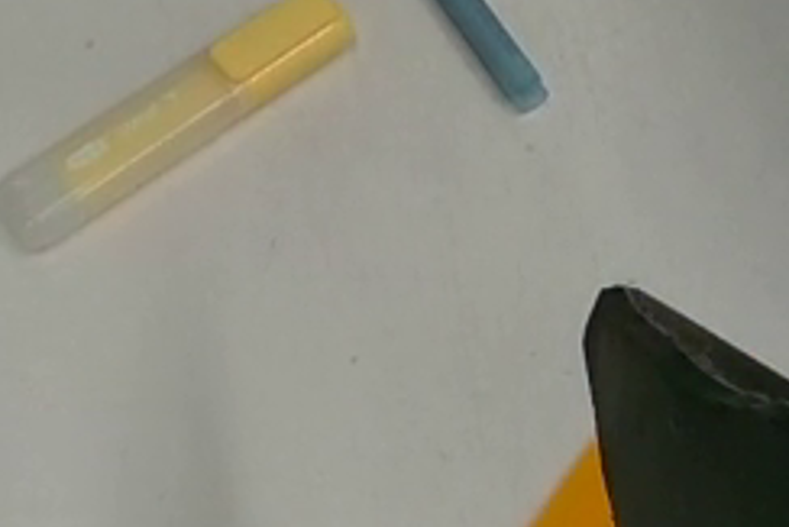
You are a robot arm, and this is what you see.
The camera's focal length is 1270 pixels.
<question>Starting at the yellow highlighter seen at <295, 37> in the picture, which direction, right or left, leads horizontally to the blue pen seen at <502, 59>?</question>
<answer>right</answer>
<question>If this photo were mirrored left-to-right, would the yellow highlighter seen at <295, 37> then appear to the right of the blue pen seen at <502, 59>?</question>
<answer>yes</answer>
